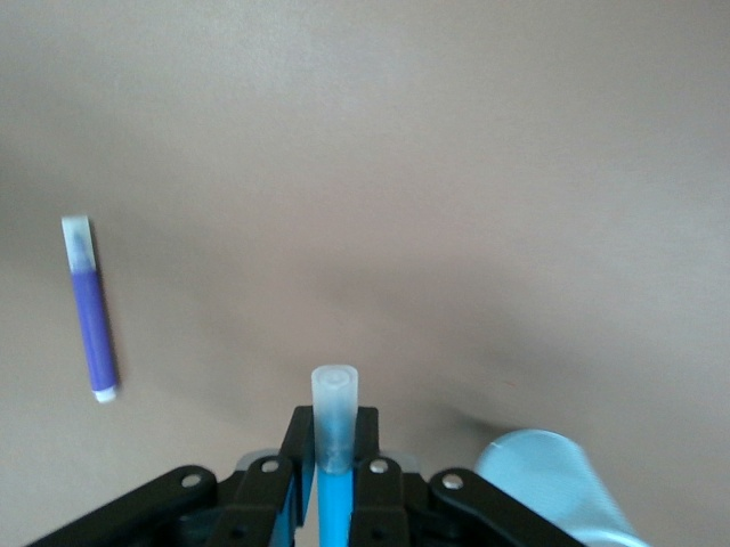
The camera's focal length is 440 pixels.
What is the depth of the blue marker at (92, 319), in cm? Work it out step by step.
Actual span ≈ 13.5 cm
Edge pixels: (74, 217), (107, 401)
Span in the image = √((107 − 74)² + (401 − 217)²) = 187 px
Depth = focal length × actual span / span in the image = 440 × 13.5 / 187 = 31.8 cm
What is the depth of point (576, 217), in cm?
28.3
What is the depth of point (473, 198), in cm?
28.4
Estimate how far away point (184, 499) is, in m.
0.103
